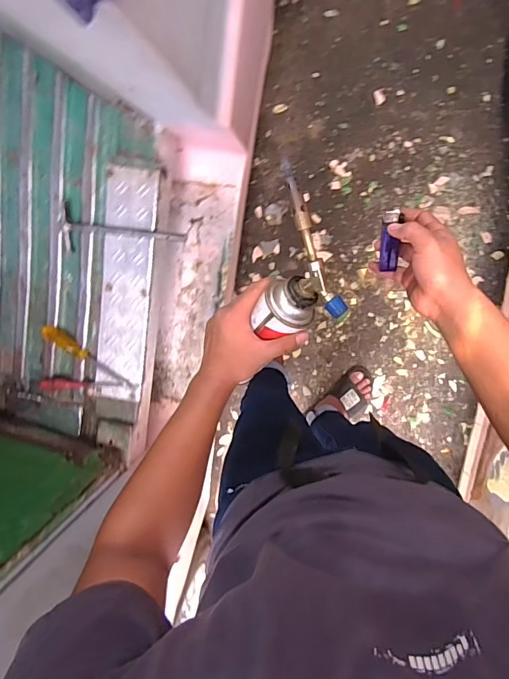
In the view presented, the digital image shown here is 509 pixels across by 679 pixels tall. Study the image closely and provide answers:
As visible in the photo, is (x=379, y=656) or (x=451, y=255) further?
(x=451, y=255)

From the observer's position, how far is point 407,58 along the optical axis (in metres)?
1.186

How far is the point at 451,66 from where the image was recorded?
117.9 centimetres

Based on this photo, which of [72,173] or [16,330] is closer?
[72,173]

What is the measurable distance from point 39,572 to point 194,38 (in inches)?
29.73

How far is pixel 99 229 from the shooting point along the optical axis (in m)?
0.853

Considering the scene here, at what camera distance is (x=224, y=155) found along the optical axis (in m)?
0.960

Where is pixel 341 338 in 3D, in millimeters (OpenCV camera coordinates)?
(260, -3, 1310)

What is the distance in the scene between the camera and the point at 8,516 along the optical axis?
67.3 cm

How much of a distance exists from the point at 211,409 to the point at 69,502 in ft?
1.328

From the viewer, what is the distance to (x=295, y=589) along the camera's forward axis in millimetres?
267

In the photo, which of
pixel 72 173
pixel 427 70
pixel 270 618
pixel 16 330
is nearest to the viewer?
pixel 270 618

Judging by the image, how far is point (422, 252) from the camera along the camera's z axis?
17.61 inches

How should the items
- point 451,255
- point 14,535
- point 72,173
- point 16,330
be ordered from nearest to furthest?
point 451,255 < point 14,535 < point 72,173 < point 16,330

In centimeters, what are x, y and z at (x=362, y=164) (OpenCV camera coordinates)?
(30.6, -49.4, 123.7)

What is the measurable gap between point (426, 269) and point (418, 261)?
12mm

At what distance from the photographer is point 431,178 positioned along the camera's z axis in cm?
122.4

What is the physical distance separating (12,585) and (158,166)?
71.0 centimetres

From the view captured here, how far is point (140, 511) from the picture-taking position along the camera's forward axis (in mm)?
418

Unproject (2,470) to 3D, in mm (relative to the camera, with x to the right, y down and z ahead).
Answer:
(-453, 236, 787)

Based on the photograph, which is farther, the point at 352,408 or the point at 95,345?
the point at 352,408

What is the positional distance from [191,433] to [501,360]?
1.032ft

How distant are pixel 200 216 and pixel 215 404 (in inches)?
25.28
